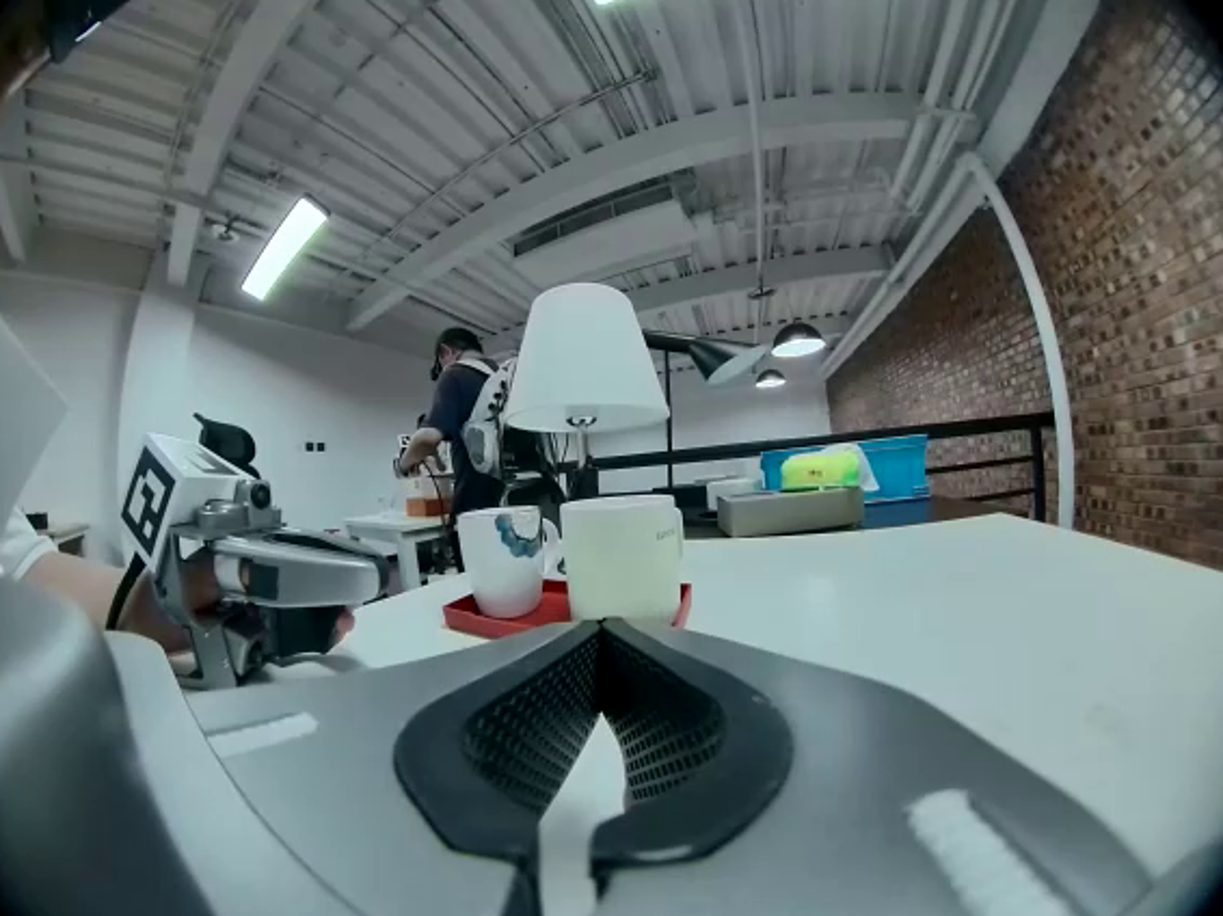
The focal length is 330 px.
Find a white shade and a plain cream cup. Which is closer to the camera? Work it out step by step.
White shade: at (582, 359), depth ≈ 34.6 cm
Plain cream cup: at (621, 558), depth ≈ 21.1 cm
Compare the depths: 21.1 < 34.6
Answer: plain cream cup
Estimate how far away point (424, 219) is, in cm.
215.5
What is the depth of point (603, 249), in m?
2.417
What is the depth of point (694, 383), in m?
4.980
